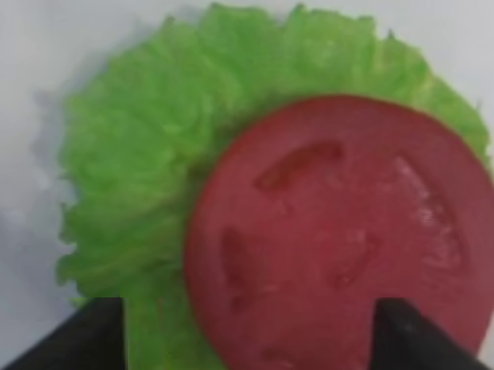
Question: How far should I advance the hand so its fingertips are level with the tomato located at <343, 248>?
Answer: About 1.7 in, forward only.

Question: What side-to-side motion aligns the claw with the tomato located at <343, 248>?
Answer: It's 0.9 in right.

